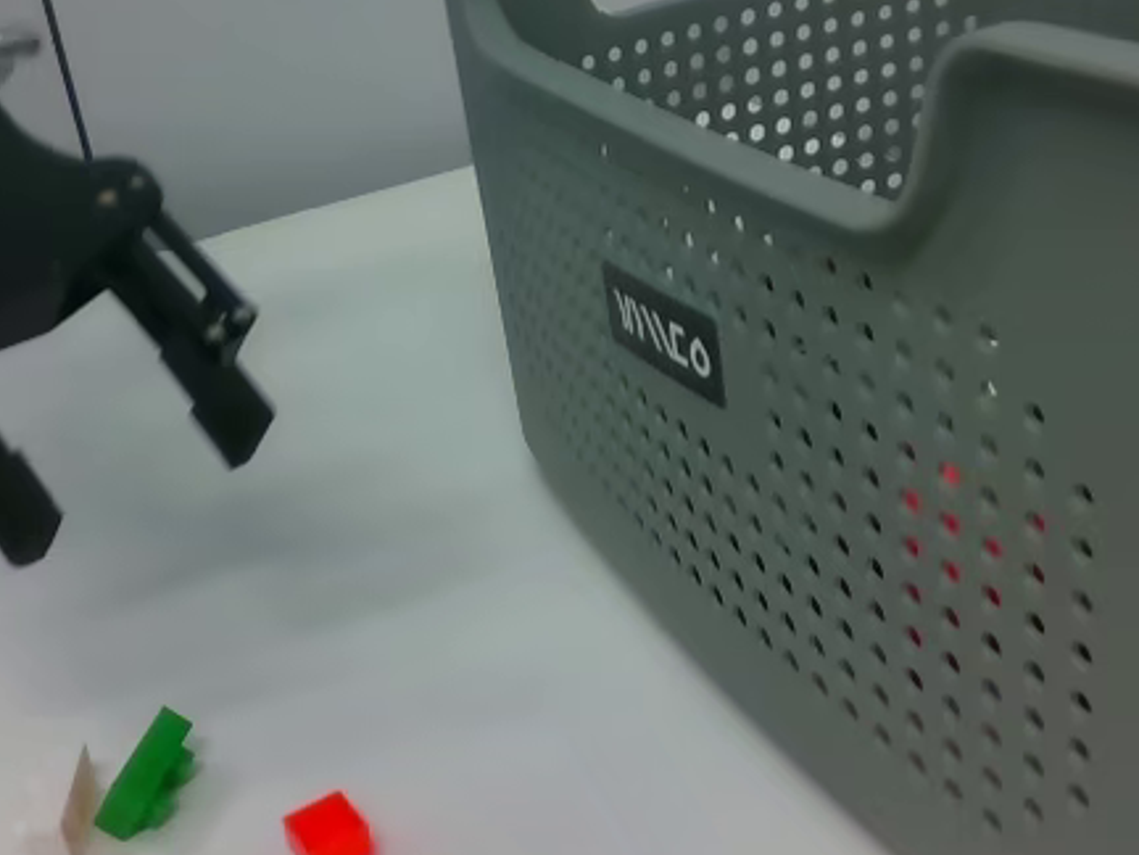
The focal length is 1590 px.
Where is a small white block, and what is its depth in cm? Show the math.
Location: (64, 795)
Opposite edges: (31, 802), (91, 821)
Size in the image = √((91 - 31)² + (821 - 802)²) = 63 px
True size ≈ 1.6 cm
Depth = focal length × true size / size in the image = 1590 × 1.6 / 63 = 40.4 cm
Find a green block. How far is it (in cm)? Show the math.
Location: (141, 795)
Opposite edges: (115, 838), (190, 724)
Size in the image = √((190 - 115)² + (838 - 724)²) = 136 px
True size ≈ 3.5 cm
Depth = focal length × true size / size in the image = 1590 × 3.5 / 136 = 40.9 cm
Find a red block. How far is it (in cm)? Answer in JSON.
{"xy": [328, 835], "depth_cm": 37.8}
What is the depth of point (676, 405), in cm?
38.0
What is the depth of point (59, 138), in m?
0.812
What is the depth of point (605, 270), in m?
0.395
